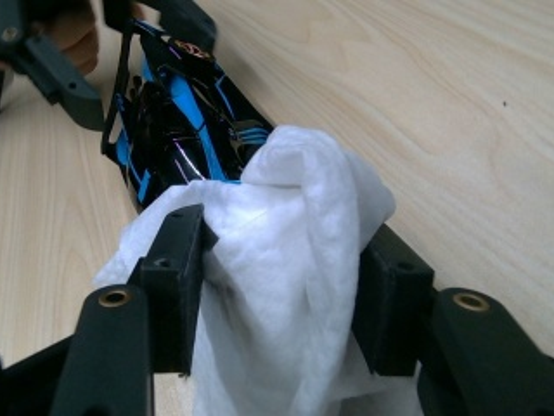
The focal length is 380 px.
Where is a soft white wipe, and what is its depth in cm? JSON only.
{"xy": [295, 221], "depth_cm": 8.0}
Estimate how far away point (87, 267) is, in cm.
18.2
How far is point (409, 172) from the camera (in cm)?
14.4
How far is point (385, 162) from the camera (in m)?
0.15
